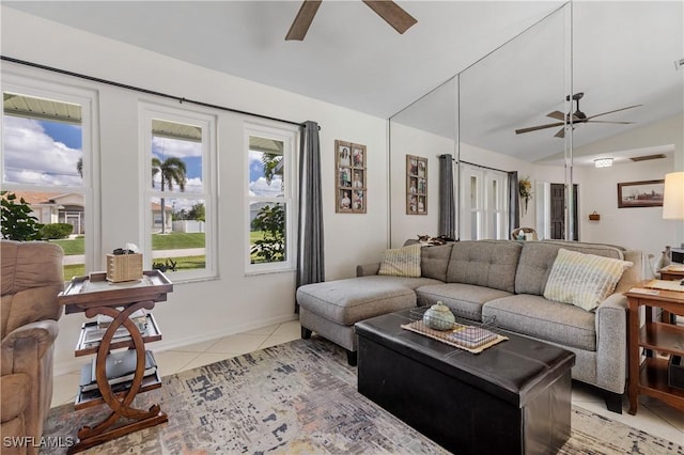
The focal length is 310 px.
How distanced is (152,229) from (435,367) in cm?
263

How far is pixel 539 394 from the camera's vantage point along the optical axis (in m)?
1.34

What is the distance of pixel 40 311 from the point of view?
165 cm

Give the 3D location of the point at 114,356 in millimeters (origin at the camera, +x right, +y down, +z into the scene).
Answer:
(-1435, 813, 1938)

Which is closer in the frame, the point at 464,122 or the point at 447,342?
the point at 447,342

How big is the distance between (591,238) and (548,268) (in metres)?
0.48

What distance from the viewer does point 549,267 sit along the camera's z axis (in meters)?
2.54

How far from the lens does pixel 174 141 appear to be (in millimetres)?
2945

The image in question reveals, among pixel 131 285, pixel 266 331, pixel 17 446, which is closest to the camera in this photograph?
pixel 17 446

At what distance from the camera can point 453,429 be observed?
1.48 meters

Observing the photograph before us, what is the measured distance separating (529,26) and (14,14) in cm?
408

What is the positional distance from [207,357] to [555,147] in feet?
11.8

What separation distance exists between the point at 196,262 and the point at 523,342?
9.21 ft

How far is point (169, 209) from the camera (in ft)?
9.56

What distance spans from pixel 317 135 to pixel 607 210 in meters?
2.86

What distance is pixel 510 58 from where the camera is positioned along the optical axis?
3111mm

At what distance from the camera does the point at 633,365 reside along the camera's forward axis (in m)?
1.76

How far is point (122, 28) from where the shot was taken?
240cm

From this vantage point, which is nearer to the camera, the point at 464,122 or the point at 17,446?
the point at 17,446

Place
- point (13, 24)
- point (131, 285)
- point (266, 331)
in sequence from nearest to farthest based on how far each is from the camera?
1. point (131, 285)
2. point (13, 24)
3. point (266, 331)

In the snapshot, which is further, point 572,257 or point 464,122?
point 464,122

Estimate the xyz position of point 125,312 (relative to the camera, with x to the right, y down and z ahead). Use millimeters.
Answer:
(-1160, 455, 1645)

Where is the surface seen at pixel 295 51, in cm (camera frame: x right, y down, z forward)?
(-44, -165, 288)
